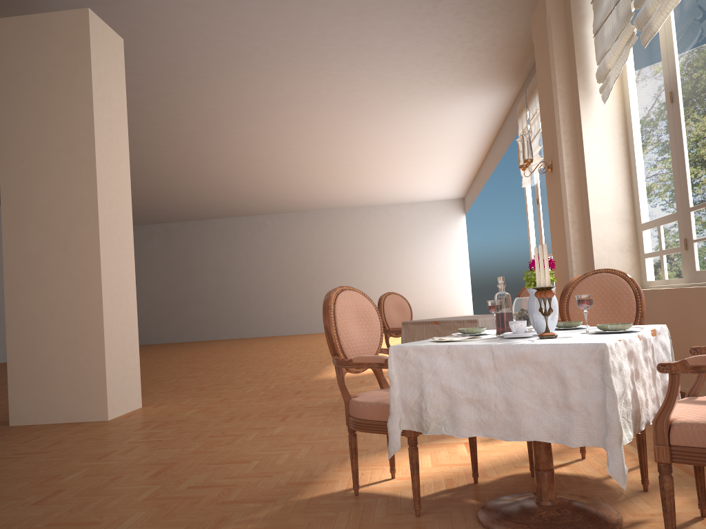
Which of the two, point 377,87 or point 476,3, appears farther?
point 377,87

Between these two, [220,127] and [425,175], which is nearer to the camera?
[220,127]

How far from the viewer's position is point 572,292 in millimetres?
3098

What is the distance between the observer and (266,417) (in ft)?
15.8

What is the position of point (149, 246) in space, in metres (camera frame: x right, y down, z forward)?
(-6.80, -0.86, 20.48)

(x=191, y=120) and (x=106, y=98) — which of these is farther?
(x=191, y=120)

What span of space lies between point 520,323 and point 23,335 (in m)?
4.68

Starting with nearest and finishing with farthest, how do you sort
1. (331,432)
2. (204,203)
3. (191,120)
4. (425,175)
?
(331,432)
(191,120)
(425,175)
(204,203)

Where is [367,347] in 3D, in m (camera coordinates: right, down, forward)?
(0.07, 0.36, 2.88)

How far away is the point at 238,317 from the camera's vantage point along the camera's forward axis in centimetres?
2008

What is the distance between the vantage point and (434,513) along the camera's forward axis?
7.86 feet

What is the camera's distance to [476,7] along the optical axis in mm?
6724

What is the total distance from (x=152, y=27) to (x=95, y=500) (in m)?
5.39

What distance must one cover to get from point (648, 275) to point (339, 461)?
297cm

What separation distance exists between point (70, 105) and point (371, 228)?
48.4 feet

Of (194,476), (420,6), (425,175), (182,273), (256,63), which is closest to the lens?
(194,476)

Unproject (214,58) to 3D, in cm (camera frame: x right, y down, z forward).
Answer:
(-171, -265, 756)

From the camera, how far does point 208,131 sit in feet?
34.7

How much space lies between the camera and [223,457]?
357 cm

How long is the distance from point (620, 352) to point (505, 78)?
792cm

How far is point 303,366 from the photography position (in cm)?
879

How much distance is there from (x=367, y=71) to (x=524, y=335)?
6909mm

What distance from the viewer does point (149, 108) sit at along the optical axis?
9210mm
